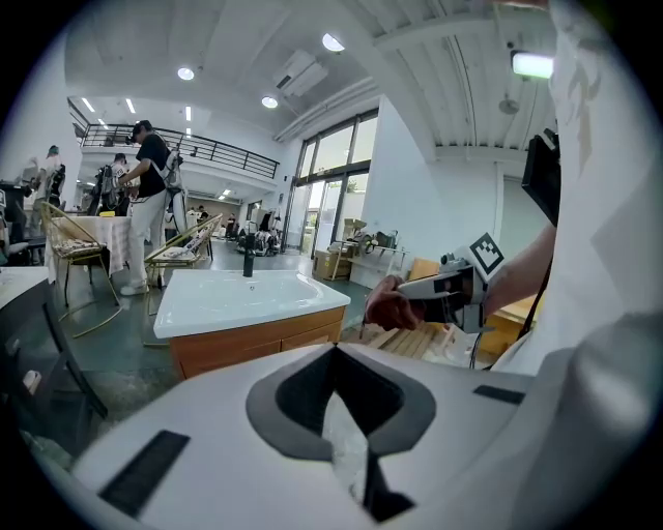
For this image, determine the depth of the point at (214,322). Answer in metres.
0.286 m
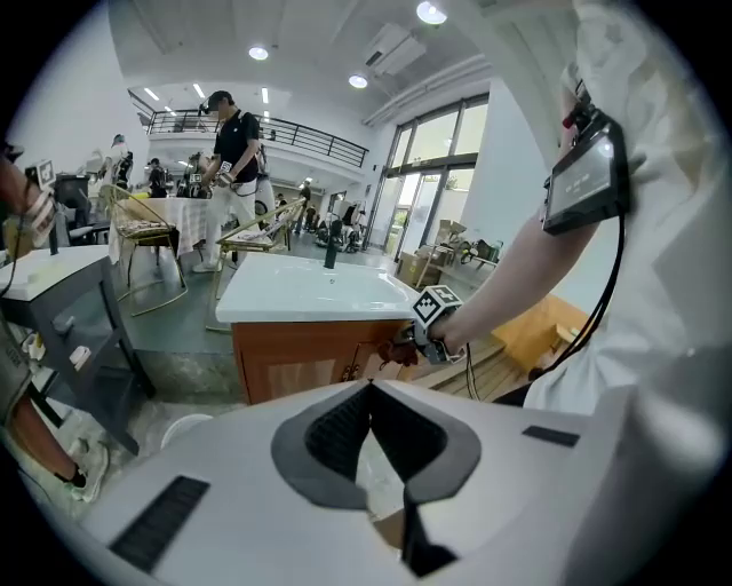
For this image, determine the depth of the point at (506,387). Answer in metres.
1.192 m
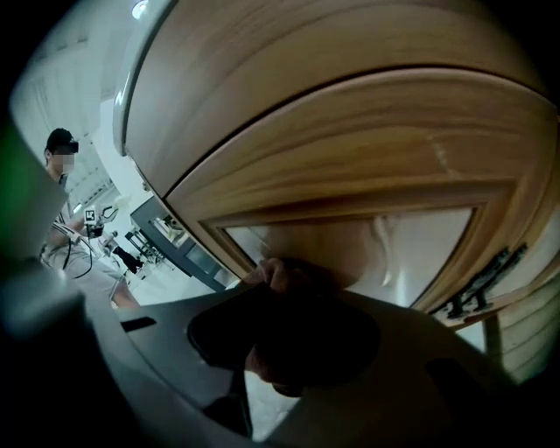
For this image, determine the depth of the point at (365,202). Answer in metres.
0.048 m
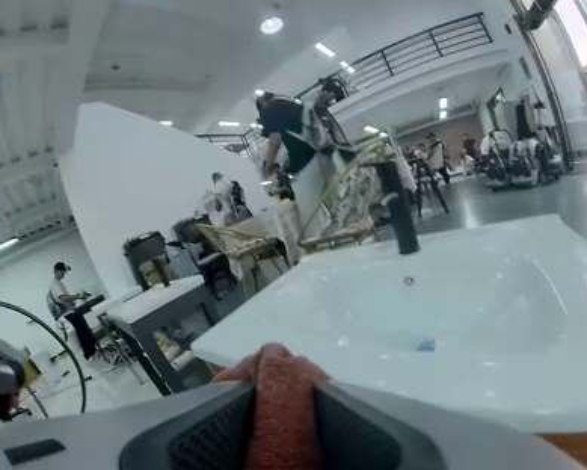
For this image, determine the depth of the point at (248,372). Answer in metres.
0.097 m
